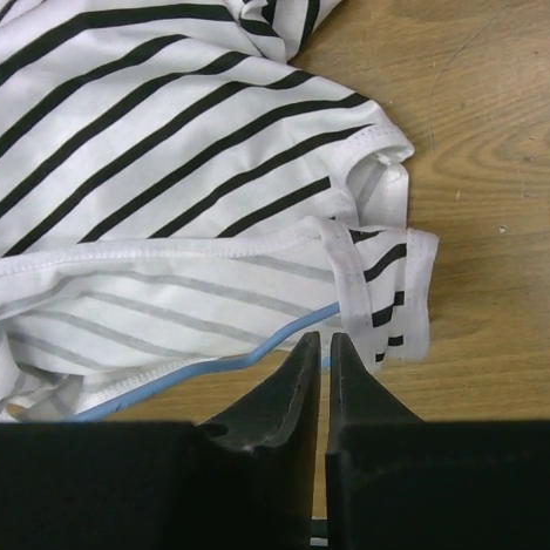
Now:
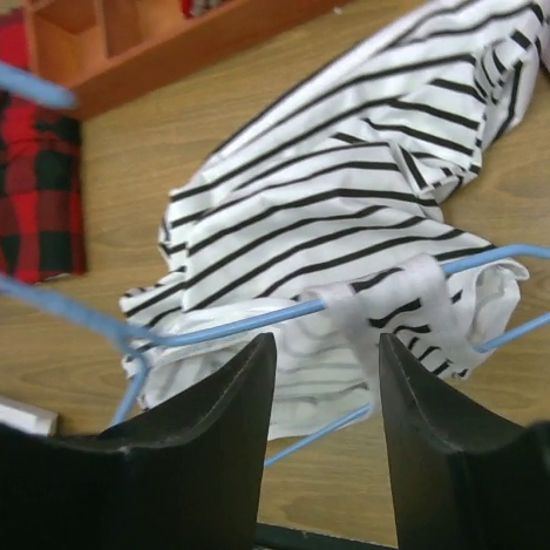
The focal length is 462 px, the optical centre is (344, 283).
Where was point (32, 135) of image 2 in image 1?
out of view
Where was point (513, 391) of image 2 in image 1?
[454, 314]
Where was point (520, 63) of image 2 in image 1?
out of view
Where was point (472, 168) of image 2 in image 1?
out of view
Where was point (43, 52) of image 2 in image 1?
out of view
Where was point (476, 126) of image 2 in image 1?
out of view
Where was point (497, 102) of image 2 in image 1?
out of view
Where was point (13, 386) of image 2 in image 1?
out of view
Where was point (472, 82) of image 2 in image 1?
out of view
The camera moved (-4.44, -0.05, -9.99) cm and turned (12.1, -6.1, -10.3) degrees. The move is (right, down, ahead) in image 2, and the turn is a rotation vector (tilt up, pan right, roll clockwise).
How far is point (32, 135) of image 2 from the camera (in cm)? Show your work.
In image 1: out of view, so can't triangulate
Depth by eye ≈ 43.4 cm
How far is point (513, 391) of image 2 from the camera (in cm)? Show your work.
In image 1: (454, 314)
Lens distortion: small
Without the rotation = (454, 314) rotated by (-12.1, 6.1, 10.3) degrees = (496, 443)
Disparity in y = 443 − 391 = 52 px
Pixels from centre = 443 − 283 = 160 px
Depth = (focal length × move down − pixels from centre × move ahead) / disparity = (462 × (-0.05) − 160 × (-9.99)) / 52 = (-23.1 − (-1598.4)) / 52 = 1575.3 / 52 = 30.3 cm
